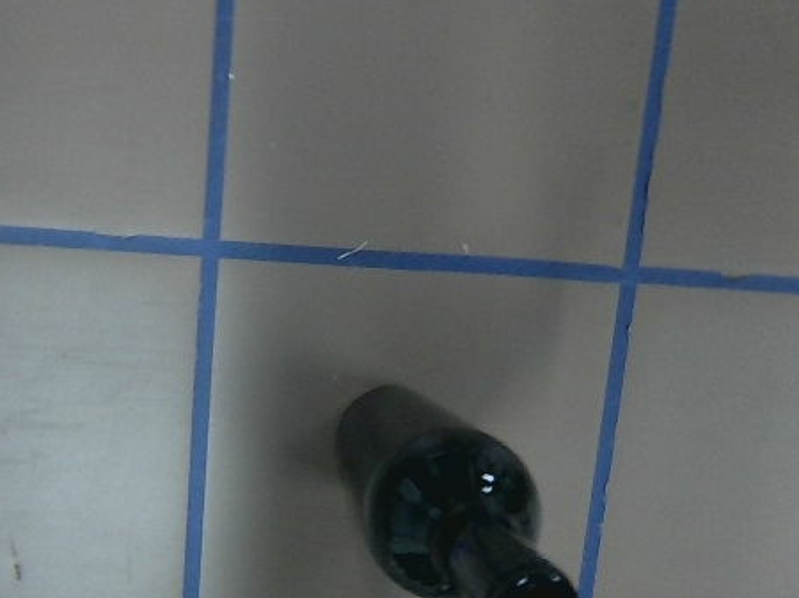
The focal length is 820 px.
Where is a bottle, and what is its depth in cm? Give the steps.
Pixel: (444, 495)
Endpoints: (418, 594), (506, 448)
Size in the image = √((506 − 418)² + (594 − 448)²) = 170 px
Real size ≈ 6.8 cm
Depth = focal length × real size / size in the image = 820 × 6.8 / 170 = 32.8 cm
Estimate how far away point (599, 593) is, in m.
0.504
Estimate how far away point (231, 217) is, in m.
0.456
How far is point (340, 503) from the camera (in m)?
0.487
